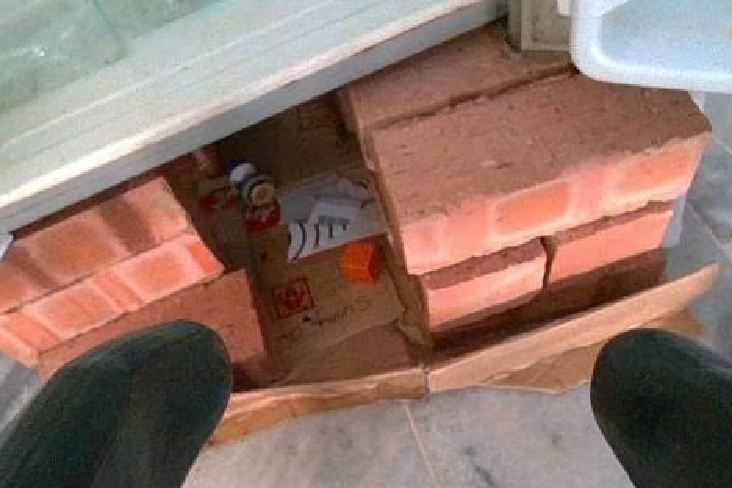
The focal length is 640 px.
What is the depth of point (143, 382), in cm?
7.5
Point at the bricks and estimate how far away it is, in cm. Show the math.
Position in the image: (518, 179)
Edges: (385, 205), (701, 111)
Apparent span = sqrt((701 - 385)^2 + (205 - 111)^2) = 330 px
True span: about 20.0 cm
Depth = focal length * true span / apparent span = 640 * 20.0 / 330 = 38.8 cm
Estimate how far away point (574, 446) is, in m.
0.489
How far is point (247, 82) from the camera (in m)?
0.411
